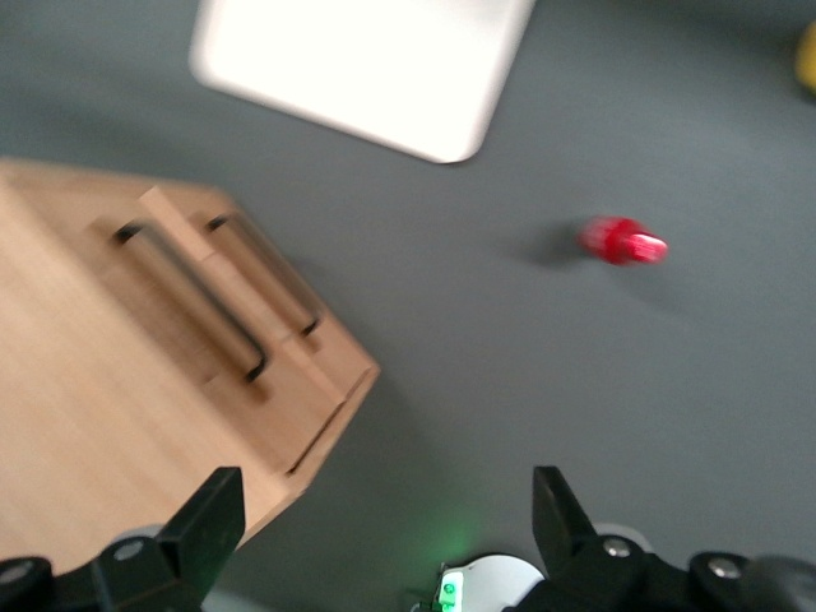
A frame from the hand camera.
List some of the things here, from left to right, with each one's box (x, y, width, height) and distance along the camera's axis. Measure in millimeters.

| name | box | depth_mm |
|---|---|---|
| wooden drawer cabinet | [0, 159, 379, 412] | 361 |
| white tray | [190, 0, 344, 163] | 614 |
| red bottle | [579, 217, 89, 48] | 522 |

